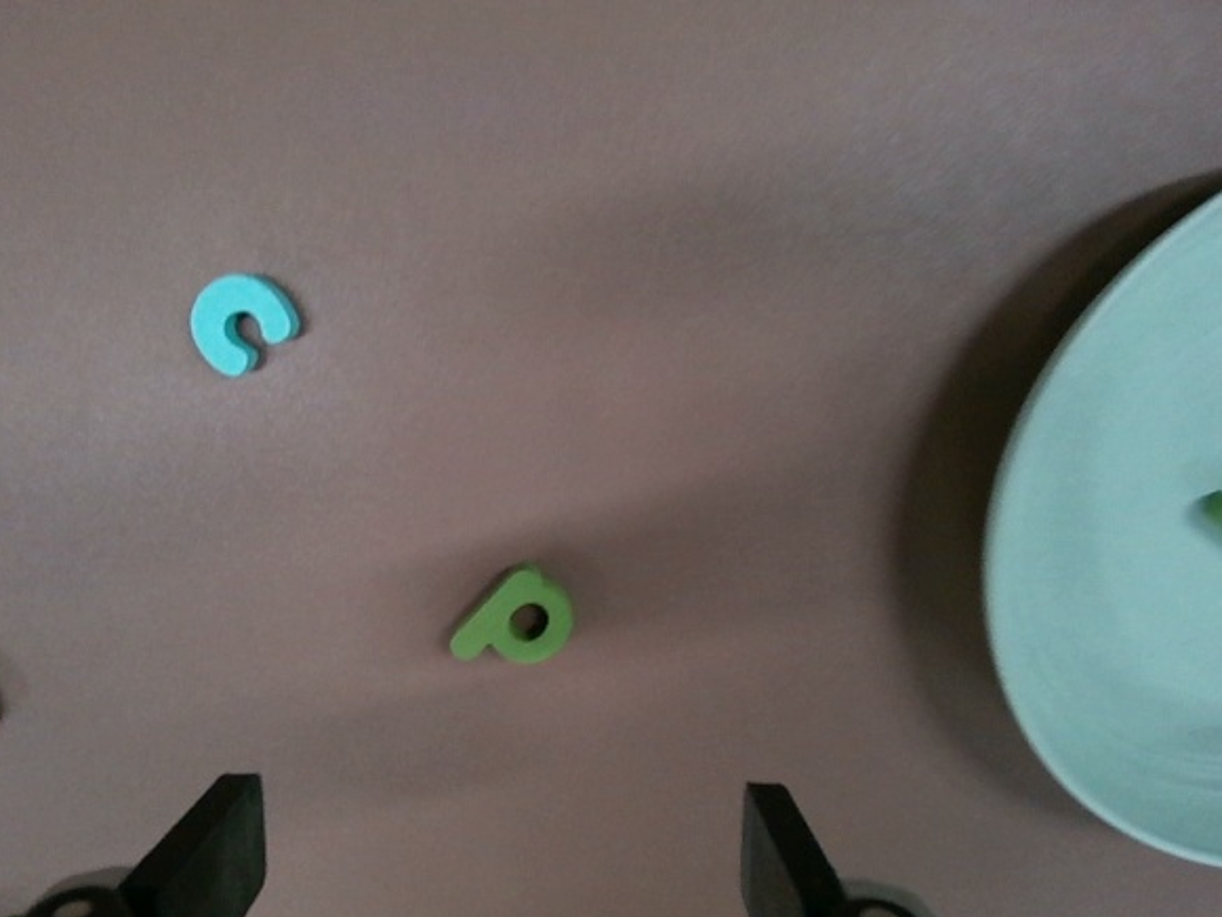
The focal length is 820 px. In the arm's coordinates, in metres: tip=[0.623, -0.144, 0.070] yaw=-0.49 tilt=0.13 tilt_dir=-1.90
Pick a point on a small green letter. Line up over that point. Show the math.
Small green letter: pixel (495, 625)
Spot straight below the gripper: (514, 672)
Gap right in the picture ≈ -0.004 m
Gap up in the picture ≈ 0.018 m
Picture right, in the arm's axes = (cos(yaw), sin(yaw)) = (cos(-0.49), sin(-0.49)) = (0.882, -0.471)
Picture up, in the arm's axes = (-sin(yaw), cos(yaw)) = (0.471, 0.882)
Move = gap right · picture right + gap up · picture up = -0.004 · (0.882, -0.471) + 0.018 · (0.471, 0.882) = (0.005, 0.018) m
Target = tip + move = (0.623, -0.144) + (0.005, 0.018) = (0.628, -0.126) m
Length of the move = √(0.005² + 0.018²) = 0.019 m
Lined up already (within 0.02 m)? 0.019 < 0.02, so yes
